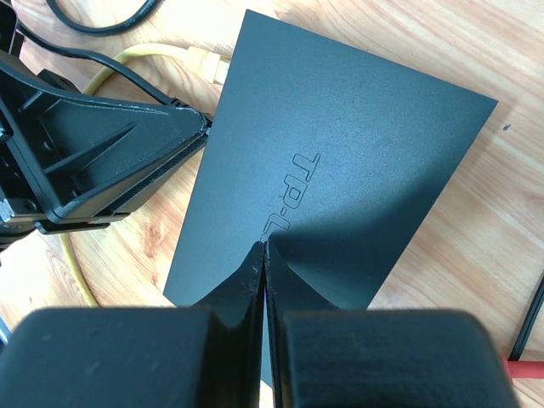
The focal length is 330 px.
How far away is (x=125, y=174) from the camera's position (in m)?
0.161

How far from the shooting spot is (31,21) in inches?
9.77

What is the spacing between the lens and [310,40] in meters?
0.120

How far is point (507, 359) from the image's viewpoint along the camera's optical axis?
0.431ft

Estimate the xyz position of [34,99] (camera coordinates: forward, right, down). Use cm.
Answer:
(16.0, -11.5, -5.1)

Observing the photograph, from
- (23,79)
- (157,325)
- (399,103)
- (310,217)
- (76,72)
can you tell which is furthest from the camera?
(76,72)

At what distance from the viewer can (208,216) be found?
0.162 meters

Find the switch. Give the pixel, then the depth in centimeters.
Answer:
(340, 161), 12.4 centimeters

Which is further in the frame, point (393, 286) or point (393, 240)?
point (393, 286)

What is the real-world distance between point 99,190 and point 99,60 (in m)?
0.090

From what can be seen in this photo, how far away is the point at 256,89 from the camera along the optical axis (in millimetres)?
134

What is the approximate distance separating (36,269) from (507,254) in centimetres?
38.4

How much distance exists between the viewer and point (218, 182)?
155 mm

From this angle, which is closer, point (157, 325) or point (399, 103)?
point (157, 325)

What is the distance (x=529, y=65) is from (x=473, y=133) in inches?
1.39

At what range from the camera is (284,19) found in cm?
15.0

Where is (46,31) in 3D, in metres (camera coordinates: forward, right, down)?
(0.241, -0.165, -0.127)

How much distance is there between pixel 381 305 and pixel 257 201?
77mm
